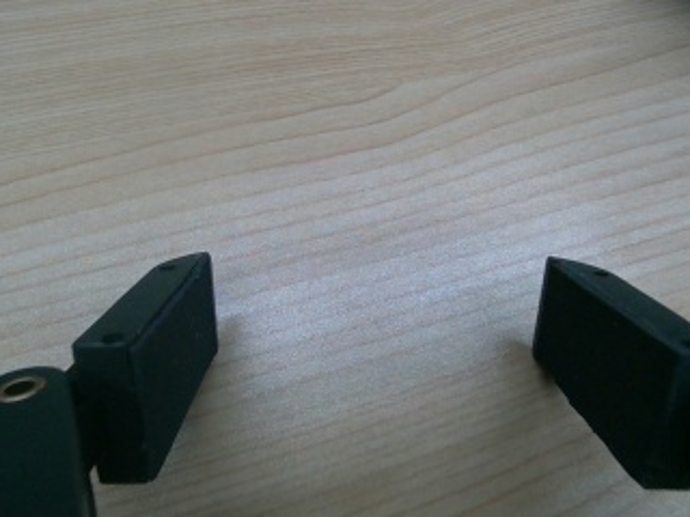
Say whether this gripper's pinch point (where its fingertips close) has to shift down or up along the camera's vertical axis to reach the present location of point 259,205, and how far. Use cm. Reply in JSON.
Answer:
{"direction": "up", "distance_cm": 2.2}

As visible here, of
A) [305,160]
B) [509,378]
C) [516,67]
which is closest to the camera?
[509,378]

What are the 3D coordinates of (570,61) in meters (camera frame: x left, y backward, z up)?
(-0.077, -0.160, 0.067)

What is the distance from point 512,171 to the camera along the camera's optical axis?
137 mm

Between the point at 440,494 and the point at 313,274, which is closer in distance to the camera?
the point at 440,494

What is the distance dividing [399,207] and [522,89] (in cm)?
6.4

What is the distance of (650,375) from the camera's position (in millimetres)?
63

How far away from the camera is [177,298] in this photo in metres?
0.077

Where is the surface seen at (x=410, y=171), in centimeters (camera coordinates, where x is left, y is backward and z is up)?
(-1.9, -13.6, 2.5)

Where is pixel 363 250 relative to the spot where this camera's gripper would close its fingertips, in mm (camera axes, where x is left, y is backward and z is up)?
(2, -10, 10)

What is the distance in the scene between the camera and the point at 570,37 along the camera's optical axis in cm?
16.6

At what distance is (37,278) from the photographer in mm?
116

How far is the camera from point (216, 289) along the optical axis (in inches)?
4.65

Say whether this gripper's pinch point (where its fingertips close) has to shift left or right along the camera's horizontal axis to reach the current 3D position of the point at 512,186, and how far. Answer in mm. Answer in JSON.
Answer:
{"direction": "right", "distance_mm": 41}

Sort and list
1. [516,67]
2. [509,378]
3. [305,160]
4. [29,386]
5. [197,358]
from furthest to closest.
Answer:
1. [516,67]
2. [305,160]
3. [509,378]
4. [197,358]
5. [29,386]

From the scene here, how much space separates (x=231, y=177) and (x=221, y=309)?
0.040m

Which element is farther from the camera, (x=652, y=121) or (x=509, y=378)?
(x=652, y=121)

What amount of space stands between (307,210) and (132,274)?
48mm

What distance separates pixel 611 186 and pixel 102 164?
14.6 centimetres

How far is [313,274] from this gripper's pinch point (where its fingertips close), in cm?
1.6

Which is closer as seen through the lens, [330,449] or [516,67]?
[330,449]

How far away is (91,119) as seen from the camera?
0.461 feet

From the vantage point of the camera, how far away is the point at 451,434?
0.103 metres

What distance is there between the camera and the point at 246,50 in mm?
157

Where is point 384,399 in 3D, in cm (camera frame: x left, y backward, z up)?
(-0.9, -10.6, -3.2)

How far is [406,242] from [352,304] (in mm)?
23

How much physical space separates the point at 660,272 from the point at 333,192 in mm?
88
